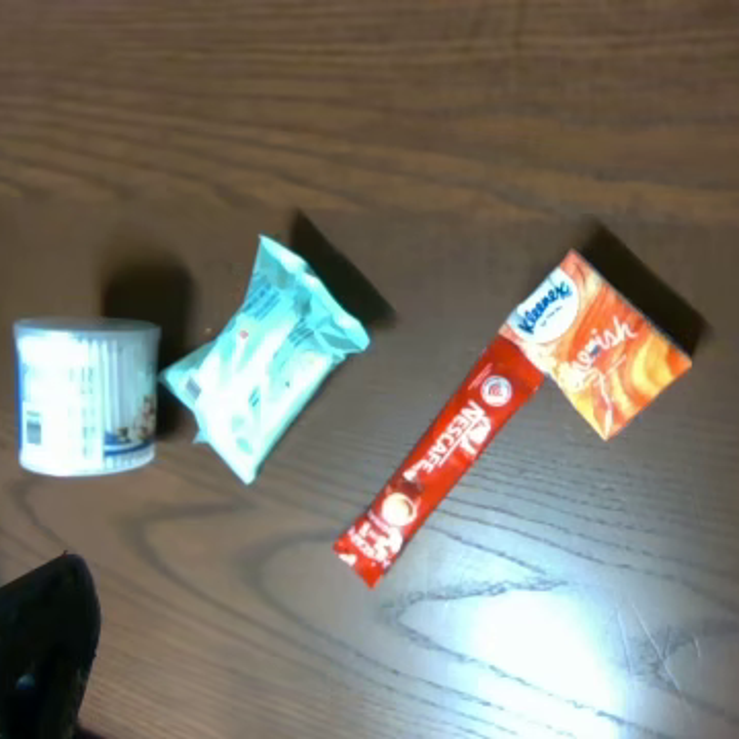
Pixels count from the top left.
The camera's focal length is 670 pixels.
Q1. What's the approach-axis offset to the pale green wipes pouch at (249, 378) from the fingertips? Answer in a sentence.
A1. Measured along the approach axis, the fingertips are short of the pale green wipes pouch at (249, 378) by 0.259 metres.

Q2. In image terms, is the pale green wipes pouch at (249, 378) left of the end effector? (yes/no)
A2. Yes.

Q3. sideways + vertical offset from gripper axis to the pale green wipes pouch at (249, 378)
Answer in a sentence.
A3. The alignment correction needed for the pale green wipes pouch at (249, 378) in the gripper's own frame is 0.098 metres to the left and 0.088 metres down.

